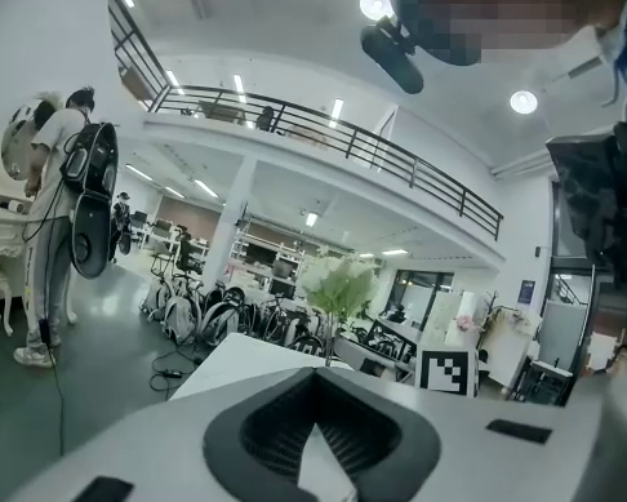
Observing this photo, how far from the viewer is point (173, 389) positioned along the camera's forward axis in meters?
0.903

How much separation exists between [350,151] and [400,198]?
1144 millimetres

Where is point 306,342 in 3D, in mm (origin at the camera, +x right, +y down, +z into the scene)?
(-63, 818, 1623)

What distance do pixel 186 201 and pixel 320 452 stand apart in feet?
25.565

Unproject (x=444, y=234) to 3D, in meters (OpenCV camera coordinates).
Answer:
(2.324, -0.344, 3.129)

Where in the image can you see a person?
(54, 203)

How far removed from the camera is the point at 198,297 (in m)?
1.947

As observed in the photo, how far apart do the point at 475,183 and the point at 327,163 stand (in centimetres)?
347.8

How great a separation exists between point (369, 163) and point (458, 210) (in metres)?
2.006

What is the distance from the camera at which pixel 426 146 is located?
11.649ft

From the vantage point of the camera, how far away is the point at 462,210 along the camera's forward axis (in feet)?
11.080

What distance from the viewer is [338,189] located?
3.128 meters

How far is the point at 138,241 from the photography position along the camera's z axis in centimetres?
504.3

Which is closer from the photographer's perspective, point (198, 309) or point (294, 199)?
point (198, 309)

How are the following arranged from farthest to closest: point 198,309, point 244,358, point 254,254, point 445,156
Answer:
point 254,254 → point 445,156 → point 198,309 → point 244,358

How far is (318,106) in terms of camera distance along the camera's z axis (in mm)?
5049

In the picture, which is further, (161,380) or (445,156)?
(445,156)

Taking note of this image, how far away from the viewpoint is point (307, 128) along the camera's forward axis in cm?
317.8
